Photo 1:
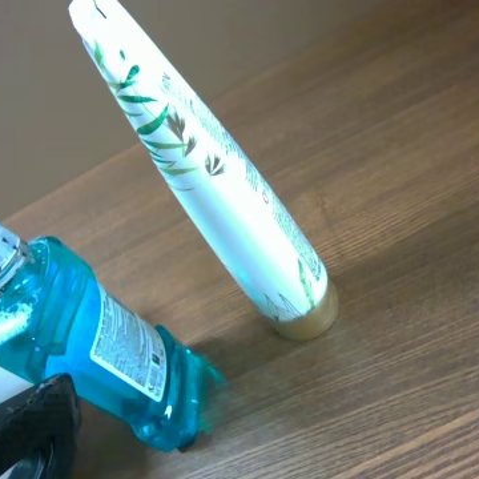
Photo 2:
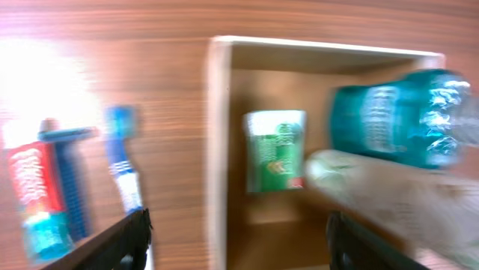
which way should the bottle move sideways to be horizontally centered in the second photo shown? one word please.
left
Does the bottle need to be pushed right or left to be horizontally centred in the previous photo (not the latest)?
right
